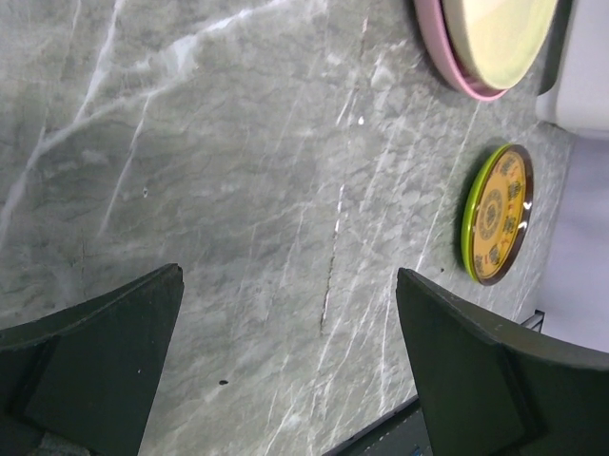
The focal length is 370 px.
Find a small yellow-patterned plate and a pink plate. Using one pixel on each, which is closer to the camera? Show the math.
Small yellow-patterned plate: at (500, 201), depth ~ 41.1 cm
Pink plate: at (430, 16), depth ~ 22.7 cm
Depths: 22.7 < 41.1
Closer: pink plate
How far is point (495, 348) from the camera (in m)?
0.072
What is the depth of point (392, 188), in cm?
27.8
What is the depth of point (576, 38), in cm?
41.2
